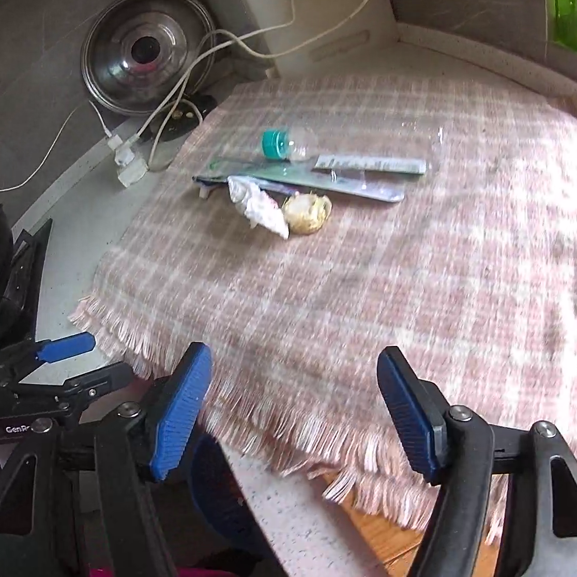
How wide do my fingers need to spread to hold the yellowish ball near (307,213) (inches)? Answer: 1.7in
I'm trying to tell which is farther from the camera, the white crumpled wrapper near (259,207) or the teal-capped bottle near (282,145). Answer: the teal-capped bottle
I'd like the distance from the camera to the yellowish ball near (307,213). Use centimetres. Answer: 28.3cm
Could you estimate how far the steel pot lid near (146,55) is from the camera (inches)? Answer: 20.0in
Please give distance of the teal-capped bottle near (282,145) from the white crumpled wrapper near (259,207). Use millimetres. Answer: 99mm
